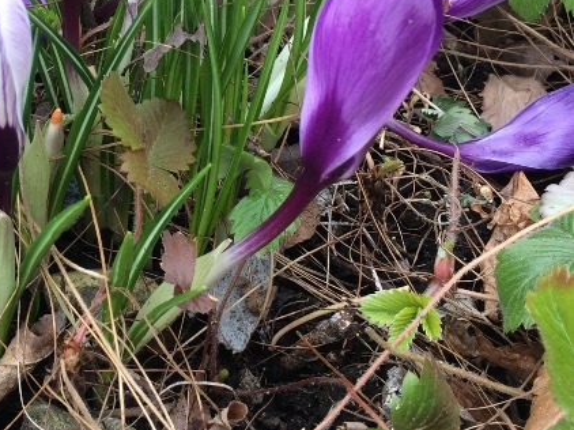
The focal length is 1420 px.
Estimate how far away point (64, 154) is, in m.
0.362
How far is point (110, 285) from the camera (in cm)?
34.5
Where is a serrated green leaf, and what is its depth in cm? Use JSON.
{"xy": [260, 203], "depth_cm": 36.2}
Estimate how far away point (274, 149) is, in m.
0.426
